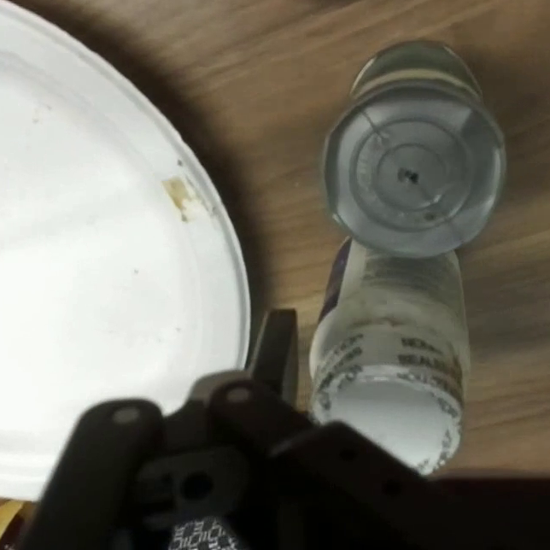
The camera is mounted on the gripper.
Can the hand, opened 9 cm, get around the grey lid at (416, 143)? (Y/N)
Y
Tell me: the white bottle at (389, 360) or the white plate at (25, 279), which is nearer the camera?
The white bottle is the nearer one.
depth of the grey lid at (416, 143)
Looks like 14.7 cm.
